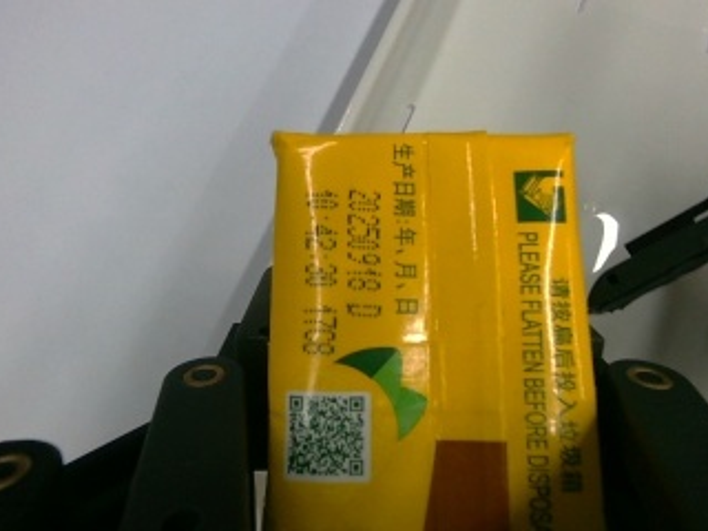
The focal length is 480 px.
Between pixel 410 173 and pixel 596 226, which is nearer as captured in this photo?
pixel 410 173

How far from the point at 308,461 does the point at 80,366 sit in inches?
5.79

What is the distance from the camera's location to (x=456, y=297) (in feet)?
0.231

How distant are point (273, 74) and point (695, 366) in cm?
21.4

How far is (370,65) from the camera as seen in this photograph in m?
0.215

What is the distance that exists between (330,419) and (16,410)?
0.162m

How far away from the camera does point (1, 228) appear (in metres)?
0.193

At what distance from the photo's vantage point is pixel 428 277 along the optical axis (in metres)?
0.071

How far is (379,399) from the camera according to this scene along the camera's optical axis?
0.068 m

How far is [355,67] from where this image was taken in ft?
0.726

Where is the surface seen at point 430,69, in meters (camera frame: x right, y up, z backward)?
(0.035, 0.090, -0.220)

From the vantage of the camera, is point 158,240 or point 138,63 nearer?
point 158,240

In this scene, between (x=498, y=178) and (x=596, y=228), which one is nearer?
(x=498, y=178)

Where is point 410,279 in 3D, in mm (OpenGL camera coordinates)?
(8, -2, -70)

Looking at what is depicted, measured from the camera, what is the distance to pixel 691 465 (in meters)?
0.054

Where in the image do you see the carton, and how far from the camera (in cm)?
(439,332), 7.0 cm

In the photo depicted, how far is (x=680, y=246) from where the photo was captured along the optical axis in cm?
12.6

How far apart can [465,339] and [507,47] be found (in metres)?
0.201
